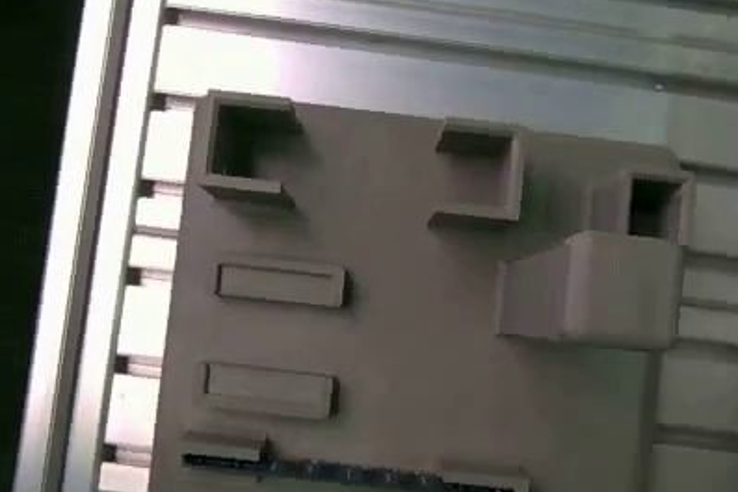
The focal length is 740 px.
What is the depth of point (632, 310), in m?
0.18
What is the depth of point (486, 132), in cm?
28.8
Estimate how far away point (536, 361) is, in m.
0.32
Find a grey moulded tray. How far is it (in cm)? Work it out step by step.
Location: (426, 310)
Opposite edges: (170, 325), (650, 382)
Size in pixels = sqrt((650 - 170)**2 + (382 - 325)**2) = 483 px
Real size ~ 21.3 cm
Depth = focal length * real size / size in pixels = 740 * 21.3 / 483 = 32.6 cm
